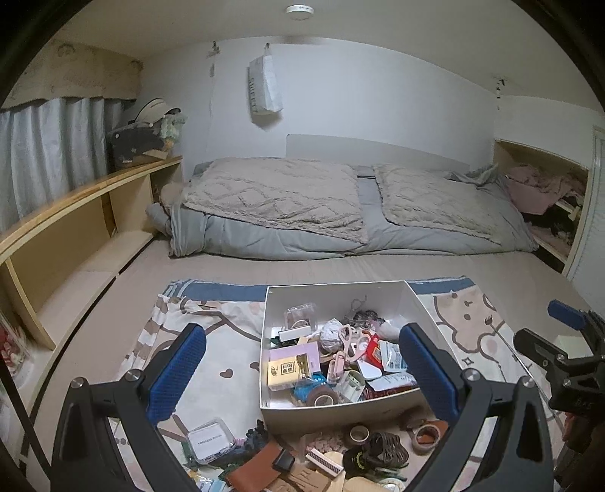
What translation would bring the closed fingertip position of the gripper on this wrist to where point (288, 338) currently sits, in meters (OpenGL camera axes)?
(-0.023, -0.121, -0.305)

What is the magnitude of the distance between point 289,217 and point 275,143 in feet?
1.606

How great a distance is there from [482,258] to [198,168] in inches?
56.99

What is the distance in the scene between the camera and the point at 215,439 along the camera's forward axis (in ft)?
0.813

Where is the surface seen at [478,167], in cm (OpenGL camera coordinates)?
(118.1, 61.0, -111.8)

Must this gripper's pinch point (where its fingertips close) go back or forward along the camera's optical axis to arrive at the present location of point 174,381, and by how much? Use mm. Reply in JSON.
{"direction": "back", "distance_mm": 58}

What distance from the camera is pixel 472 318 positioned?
20.02 inches

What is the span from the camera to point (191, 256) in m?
0.763

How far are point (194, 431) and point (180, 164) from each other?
1191 mm

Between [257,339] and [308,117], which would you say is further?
[308,117]

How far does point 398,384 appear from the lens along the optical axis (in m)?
0.317

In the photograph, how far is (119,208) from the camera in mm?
788

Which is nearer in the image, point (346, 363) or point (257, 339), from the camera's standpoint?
point (346, 363)

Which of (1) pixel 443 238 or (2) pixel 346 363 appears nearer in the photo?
(2) pixel 346 363

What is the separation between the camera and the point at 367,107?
38.05 inches

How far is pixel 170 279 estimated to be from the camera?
0.628 metres

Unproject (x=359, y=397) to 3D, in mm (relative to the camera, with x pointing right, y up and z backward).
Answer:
(101, -237, -339)

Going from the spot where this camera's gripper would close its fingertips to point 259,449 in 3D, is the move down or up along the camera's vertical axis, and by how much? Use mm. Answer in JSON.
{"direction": "down", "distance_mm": 231}

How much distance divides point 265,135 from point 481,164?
54.91 inches

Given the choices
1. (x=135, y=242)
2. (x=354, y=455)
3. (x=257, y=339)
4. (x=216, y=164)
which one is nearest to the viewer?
(x=354, y=455)

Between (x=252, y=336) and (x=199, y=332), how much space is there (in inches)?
16.05

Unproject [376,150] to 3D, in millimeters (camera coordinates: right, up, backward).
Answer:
(396, 567, -1071)

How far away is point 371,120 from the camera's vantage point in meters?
1.003

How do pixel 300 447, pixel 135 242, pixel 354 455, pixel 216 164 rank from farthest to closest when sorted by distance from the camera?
pixel 216 164 > pixel 135 242 > pixel 300 447 > pixel 354 455

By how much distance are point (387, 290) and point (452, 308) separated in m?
0.253

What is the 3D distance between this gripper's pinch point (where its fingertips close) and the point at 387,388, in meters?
0.286

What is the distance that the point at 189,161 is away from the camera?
41.10 inches
